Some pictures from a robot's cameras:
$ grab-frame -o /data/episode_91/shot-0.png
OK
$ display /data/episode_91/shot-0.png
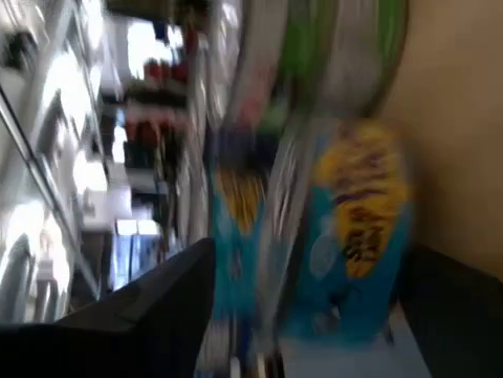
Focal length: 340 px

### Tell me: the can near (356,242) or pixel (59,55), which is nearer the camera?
the can near (356,242)

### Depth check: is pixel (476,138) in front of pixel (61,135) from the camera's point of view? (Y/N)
Y

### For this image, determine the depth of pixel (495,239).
roughly 0.092 metres

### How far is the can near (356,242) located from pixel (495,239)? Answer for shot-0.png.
roughly 0.041 metres

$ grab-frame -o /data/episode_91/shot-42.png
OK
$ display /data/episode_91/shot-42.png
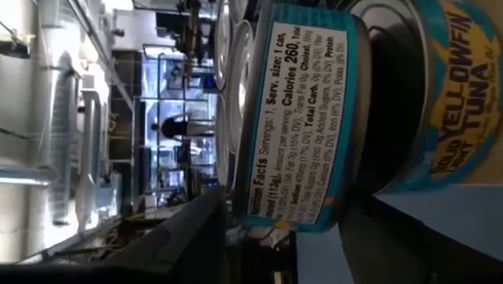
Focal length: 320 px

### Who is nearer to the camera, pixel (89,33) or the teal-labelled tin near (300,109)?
the teal-labelled tin near (300,109)

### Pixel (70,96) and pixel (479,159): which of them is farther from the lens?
pixel (70,96)

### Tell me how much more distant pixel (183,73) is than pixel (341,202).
roughly 4.575 metres

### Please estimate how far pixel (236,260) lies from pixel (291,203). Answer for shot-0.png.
roughly 0.027 metres

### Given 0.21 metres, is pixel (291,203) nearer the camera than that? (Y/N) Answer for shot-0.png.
Y

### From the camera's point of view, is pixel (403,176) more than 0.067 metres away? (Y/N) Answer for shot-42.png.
Y

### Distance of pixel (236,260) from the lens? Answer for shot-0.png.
roughly 0.109 metres

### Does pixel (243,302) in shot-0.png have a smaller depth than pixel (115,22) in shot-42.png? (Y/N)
Y

